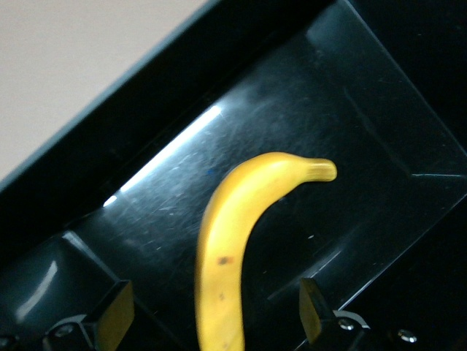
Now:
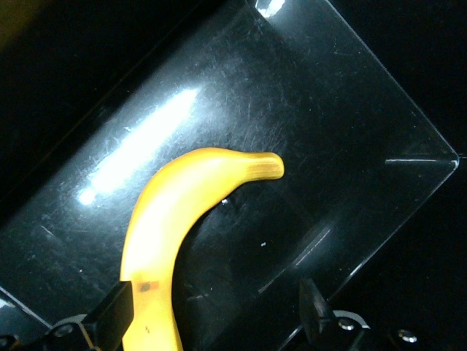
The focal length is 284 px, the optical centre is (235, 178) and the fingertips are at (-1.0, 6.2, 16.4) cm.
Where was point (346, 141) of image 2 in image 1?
[385, 154]
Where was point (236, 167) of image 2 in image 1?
[299, 169]
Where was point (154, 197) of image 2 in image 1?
[234, 188]
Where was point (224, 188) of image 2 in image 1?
[288, 185]
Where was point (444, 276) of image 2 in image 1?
out of view
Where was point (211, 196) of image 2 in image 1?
[278, 191]
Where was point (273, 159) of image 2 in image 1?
[329, 165]
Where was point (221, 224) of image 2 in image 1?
[277, 216]
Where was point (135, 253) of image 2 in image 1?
[217, 232]
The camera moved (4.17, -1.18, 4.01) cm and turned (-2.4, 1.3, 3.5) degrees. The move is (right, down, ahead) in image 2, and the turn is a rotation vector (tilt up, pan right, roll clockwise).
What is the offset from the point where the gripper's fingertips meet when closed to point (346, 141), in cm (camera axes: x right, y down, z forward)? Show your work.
Match in image 1: (385, 154)
Lens distortion: small
Without the rotation = (385, 154) rotated by (2.4, -1.3, -3.5) degrees = (376, 133)
Disparity in x = 376 − 346 = 30 px
Pixels from centre = 376 − 235 = 141 px
Depth = (focal length × move right − pixels from centre × move ahead) ÷ disparity = (284 × 4.17 − 141 × 4.01) ÷ 30 = (1184.28 − 565.41) ÷ 30 = 618.87 ÷ 30 = 20.6 cm
Right of the camera = (x − centre x) × depth ÷ focal length = (346 − 235) × 20.6 ÷ 284 = 8.1 cm
Down from the camera = (y − centre y) × depth ÷ focal length = (141 − 178) × 20.6 ÷ 284 = -2.7 cm
Offset = (right, down, depth) − fingertips = (8.1, -2.7, 20.6) − (-1.0, 6.2, 16.4) = (9.1, -8.9, 4.2) cm
Between the fingers? no
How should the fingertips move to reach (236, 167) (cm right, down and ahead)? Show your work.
Match in image 1: (299, 169)
Lens distortion: small
Without the rotation = (299, 169) rotated by (2.4, -1.3, -3.5) degrees = (291, 153)
Disparity in x = 291 − 236 = 55 px
Pixels from centre = 291 − 235 = 56 px
Depth = (focal length × move right − pixels from centre × move ahead) ÷ disparity = (284 × 4.17 − 56 × 4.01) ÷ 55 = (1184.28 − 224.56) ÷ 55 = 959.72 ÷ 55 = 17.4 cm
Right of the camera = (x − centre x) × depth ÷ focal length = (236 − 235) × 17.4 ÷ 284 = 0.1 cm
Down from the camera = (y − centre y) × depth ÷ focal length = (167 − 178) × 17.4 ÷ 284 = -0.7 cm
Offset = (right, down, depth) − fingertips = (0.1, -0.7, 17.4) − (-1.0, 6.2, 16.4) = (1.1, -6.9, 1.0) cm
Between the fingers? no
